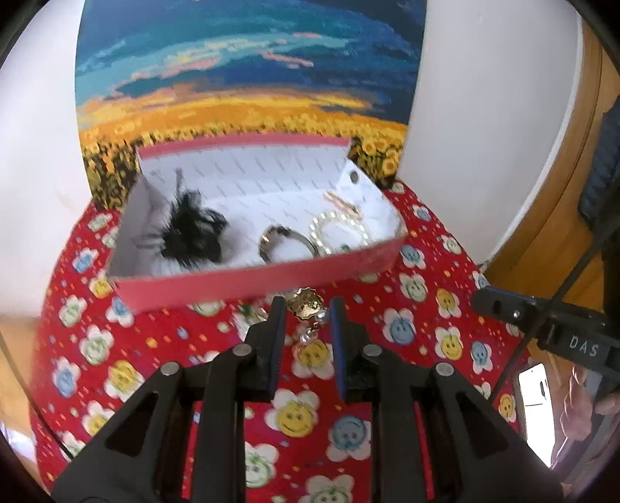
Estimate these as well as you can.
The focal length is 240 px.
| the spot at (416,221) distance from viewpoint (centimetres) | 33 |
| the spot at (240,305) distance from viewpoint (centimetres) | 20 |
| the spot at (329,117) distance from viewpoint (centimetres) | 29 |
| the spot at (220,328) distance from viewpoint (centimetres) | 18 |
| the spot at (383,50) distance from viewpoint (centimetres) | 23 |
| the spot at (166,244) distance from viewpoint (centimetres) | 18 |
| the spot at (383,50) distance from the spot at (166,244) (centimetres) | 36 |
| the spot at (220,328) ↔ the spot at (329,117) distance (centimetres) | 28 |
